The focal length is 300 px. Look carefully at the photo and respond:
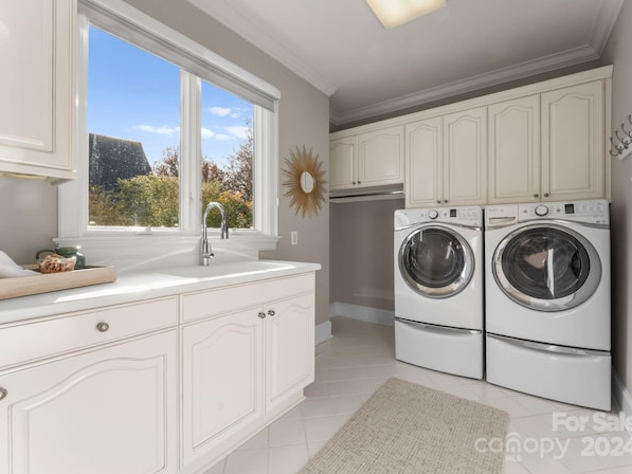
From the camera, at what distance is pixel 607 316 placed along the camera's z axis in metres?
1.72

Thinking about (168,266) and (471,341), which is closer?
(168,266)

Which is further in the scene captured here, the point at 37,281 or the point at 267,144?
the point at 267,144

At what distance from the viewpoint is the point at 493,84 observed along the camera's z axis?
9.32ft

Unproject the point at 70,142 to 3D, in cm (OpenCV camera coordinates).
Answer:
(-93, -36, 116)

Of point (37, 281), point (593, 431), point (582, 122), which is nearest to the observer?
point (37, 281)

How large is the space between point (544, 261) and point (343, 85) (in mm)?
2362

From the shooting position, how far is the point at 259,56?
2.35 m

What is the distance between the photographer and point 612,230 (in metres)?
1.95

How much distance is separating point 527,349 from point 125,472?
2.24m

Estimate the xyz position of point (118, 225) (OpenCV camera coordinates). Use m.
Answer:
(-1.06, -0.06, 1.63)

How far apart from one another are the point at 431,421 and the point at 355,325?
5.88ft

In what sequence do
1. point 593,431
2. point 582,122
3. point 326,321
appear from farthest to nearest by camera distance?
point 326,321, point 582,122, point 593,431

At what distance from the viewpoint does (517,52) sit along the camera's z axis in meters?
2.45

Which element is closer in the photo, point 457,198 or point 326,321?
point 457,198

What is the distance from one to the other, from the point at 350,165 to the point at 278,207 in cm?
106

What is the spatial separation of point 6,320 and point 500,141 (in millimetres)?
2919

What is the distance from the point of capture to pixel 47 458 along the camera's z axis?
874 mm

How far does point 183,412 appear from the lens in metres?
1.21

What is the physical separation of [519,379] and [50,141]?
279 cm

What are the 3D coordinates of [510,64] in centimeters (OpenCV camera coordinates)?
(174, -154, 262)

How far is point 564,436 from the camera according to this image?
157 cm

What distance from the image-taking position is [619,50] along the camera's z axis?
6.08 feet
